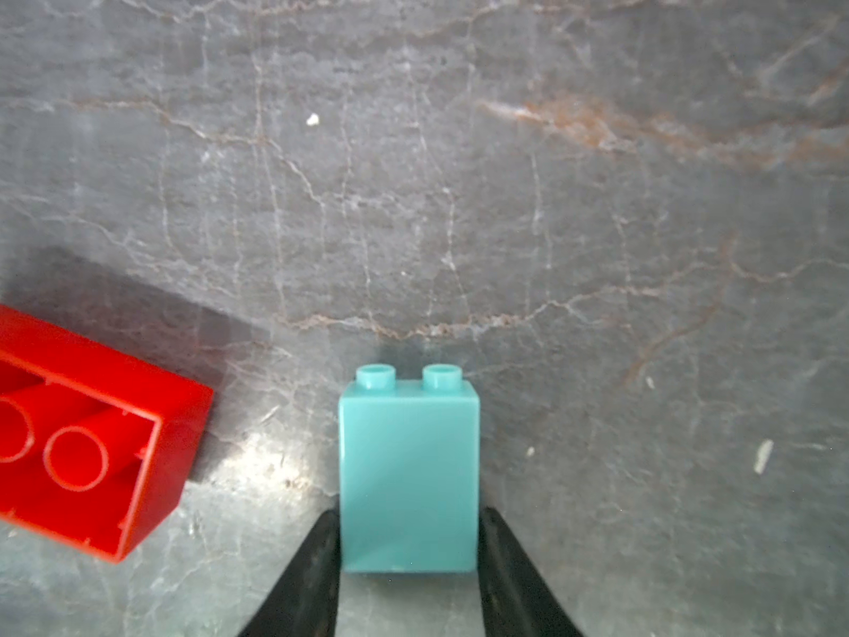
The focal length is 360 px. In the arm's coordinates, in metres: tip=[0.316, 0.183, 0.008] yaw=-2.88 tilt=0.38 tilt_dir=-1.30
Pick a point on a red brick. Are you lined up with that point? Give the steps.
Red brick: at (38, 430)
Going straight down, the gripper lands at: (413, 520)
Gap right in the picture ≈ -0.081 m
Gap up in the picture ≈ 0.028 m
Picture right, in the arm's axes = (cos(yaw), sin(yaw)) = (cos(-2.88), sin(-2.88)) = (-0.966, -0.259)
Picture up, in the arm's axes = (-sin(yaw), cos(yaw)) = (0.259, -0.966)
Move = gap right · picture right + gap up · picture up = -0.081 · (-0.966, -0.259) + 0.028 · (0.259, -0.966) = (0.085, -0.006) m
Goal = tip + move = (0.316, 0.183) + (0.085, -0.006) = (0.401, 0.177) m
Length of the move = √(0.085² + (-0.006)²) = 0.085 m
Lined up (within 0.02 m)? 0.085 ≥ 0.02, so no
